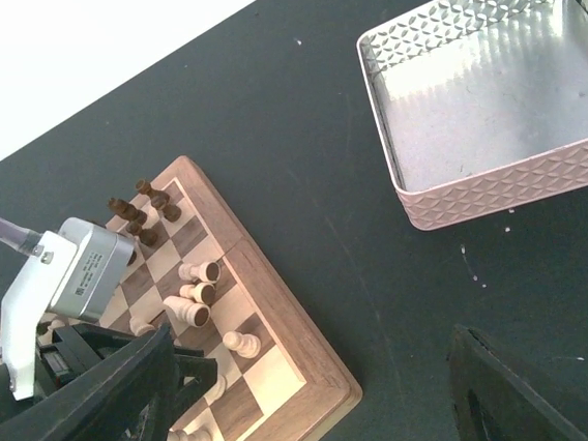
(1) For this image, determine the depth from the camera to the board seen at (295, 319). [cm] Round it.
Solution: It's 27 cm away.
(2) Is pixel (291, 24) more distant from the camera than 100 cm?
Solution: no
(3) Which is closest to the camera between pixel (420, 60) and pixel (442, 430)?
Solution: It looks like pixel (442, 430) is nearer.
